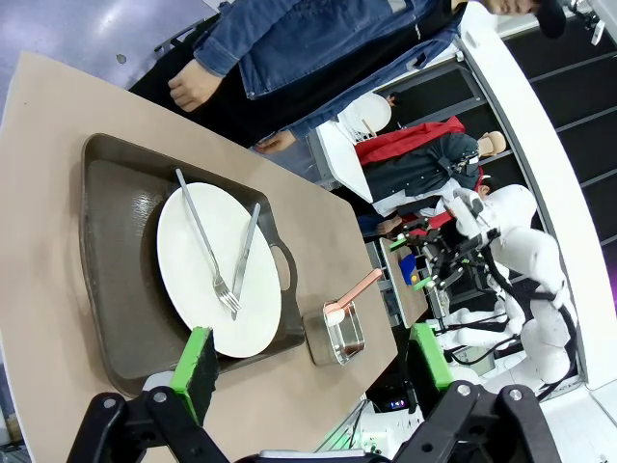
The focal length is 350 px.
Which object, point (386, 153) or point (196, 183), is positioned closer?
point (196, 183)

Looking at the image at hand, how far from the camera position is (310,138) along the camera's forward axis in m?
1.369

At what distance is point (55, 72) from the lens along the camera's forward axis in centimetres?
31.8

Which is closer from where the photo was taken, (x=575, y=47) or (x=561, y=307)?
(x=561, y=307)

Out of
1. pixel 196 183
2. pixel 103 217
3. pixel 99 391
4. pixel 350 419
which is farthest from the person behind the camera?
pixel 350 419

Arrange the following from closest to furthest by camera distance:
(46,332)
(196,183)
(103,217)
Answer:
(46,332)
(103,217)
(196,183)

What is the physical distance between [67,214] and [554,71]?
5.534 m

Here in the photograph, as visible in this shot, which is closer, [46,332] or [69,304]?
[46,332]

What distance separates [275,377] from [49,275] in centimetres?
37.4

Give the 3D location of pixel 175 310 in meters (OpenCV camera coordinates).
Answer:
(-0.159, 0.088, 0.397)

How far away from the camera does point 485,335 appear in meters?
1.849

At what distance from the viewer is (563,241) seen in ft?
11.865

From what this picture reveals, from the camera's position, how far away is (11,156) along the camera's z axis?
250 mm

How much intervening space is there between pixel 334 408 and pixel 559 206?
4.443 metres

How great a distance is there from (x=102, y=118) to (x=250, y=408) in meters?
0.437

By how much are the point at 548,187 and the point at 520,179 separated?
0.474 m

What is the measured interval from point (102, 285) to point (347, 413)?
1.917 ft

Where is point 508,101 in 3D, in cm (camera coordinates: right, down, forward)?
(276.1, -185.6, 401.3)

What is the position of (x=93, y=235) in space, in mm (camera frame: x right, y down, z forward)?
(-227, -1, 323)

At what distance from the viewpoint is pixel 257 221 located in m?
0.610

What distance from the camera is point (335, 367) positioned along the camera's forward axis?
724mm

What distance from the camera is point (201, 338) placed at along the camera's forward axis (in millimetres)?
146

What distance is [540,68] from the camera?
376.7 cm
